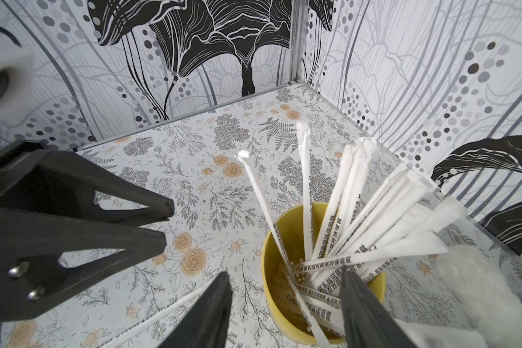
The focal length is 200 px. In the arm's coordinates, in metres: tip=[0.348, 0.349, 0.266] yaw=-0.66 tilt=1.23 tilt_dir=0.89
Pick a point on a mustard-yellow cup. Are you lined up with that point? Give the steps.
Mustard-yellow cup: at (292, 327)
Spot straight below the gripper: (278, 320)
Error right in the image ≈ 0.012 m
Error up in the image ≈ -0.004 m
Image right, in the arm's axes = (cos(yaw), sin(yaw)) = (cos(-0.66), sin(-0.66)) = (0.790, -0.613)
Image up, in the arm's axes = (-sin(yaw), cos(yaw)) = (0.613, 0.790)
Move = error right · image right + error up · image up = 0.012 · (0.790, -0.613) + (-0.004) · (0.613, 0.790) = (0.007, -0.011) m
New position = tip + move = (0.348, 0.349) + (0.007, -0.011) = (0.355, 0.338) m
Distance to move = √(0.007² + (-0.011)²) = 0.013 m
Lined up (within 0.02 m)? 0.013 < 0.02, so yes
